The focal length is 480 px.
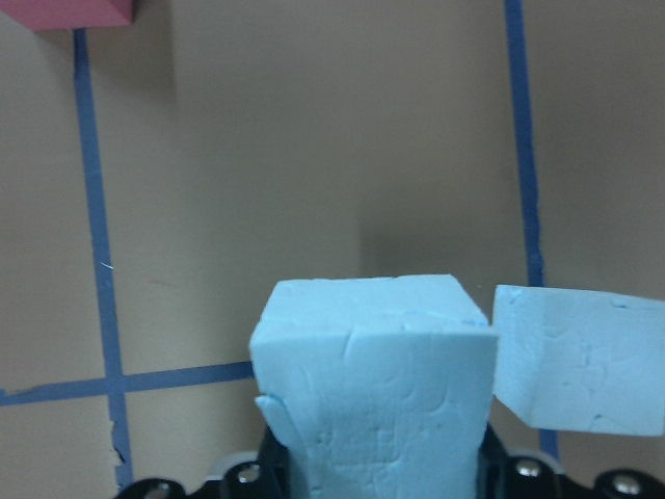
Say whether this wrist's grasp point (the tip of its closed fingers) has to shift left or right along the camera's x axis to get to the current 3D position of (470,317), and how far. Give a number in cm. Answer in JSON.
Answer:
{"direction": "right", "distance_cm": 2.2}

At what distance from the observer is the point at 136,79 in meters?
0.27

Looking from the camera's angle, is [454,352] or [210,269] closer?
[454,352]

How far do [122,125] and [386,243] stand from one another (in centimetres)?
16.3

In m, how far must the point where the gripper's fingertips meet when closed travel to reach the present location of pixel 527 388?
0.09

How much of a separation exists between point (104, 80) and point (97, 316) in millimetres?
134

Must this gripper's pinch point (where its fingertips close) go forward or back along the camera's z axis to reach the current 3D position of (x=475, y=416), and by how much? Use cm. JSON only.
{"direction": "back", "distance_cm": 4.0}

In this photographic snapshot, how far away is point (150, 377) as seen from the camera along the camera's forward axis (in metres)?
0.27

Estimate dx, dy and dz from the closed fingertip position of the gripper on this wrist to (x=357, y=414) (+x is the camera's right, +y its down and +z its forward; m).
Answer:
(-0.007, -0.016, -0.038)

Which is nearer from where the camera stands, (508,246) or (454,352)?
(454,352)

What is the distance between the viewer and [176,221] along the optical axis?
27.2cm

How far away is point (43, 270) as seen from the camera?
274mm

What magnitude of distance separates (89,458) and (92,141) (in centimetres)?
18.1

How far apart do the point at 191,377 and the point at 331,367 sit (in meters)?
0.18

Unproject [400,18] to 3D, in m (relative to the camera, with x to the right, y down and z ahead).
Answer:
(0.036, -0.130, 0.268)

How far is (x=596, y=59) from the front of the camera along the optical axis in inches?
10.45

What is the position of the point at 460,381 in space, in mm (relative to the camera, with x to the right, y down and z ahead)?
(31, 32, 119)

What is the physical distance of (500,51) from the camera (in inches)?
10.50

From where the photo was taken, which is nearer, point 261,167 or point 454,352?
point 454,352

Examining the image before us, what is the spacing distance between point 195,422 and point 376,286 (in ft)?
0.58

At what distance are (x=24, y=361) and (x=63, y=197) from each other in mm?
97

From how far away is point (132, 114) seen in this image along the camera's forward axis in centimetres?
27.2

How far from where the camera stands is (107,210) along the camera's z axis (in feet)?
0.90

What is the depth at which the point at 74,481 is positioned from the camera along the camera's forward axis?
275 mm

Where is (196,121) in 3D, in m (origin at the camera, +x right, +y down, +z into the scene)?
(-0.078, -0.073, 0.271)
